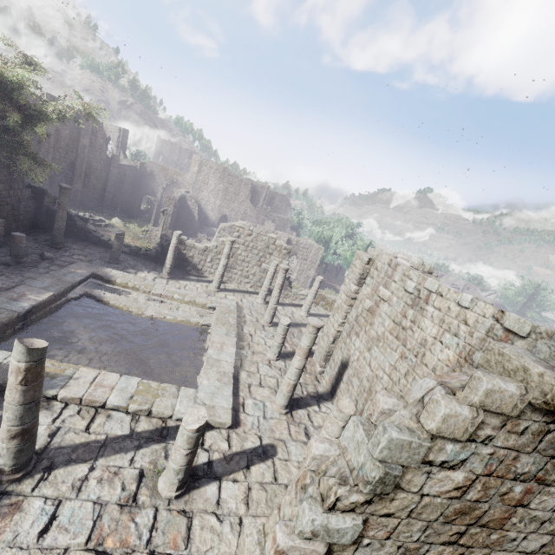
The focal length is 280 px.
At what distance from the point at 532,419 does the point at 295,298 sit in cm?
2100

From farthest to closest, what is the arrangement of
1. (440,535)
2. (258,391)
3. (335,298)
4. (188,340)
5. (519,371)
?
(335,298), (188,340), (258,391), (440,535), (519,371)

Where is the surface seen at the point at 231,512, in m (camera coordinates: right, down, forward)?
(-1.13, 5.84, 6.91)

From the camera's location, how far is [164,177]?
4753cm

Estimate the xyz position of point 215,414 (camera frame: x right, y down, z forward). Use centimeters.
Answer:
(-204, 452, 913)

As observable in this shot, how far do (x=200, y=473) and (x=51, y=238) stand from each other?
17.5 metres

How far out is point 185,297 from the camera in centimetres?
1666

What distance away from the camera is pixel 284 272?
16.5 meters

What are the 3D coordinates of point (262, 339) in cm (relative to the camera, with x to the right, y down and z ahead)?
(-85, 349, 1560)

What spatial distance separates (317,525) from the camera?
309cm

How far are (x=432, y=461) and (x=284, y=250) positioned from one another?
19.8m

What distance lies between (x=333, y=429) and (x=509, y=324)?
4.85 metres

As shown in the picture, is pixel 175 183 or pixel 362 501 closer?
pixel 362 501

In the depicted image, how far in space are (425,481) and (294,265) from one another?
124ft

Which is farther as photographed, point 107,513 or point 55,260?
point 55,260

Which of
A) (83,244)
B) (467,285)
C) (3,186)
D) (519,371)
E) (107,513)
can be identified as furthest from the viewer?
(467,285)

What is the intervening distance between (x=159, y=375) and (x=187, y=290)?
847cm

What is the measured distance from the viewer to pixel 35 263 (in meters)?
15.0

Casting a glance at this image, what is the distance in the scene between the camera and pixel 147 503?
6461mm

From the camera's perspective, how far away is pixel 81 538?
18.1 ft

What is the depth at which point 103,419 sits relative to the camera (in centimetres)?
796

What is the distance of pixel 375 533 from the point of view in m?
3.37

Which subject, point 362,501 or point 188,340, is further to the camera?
point 188,340
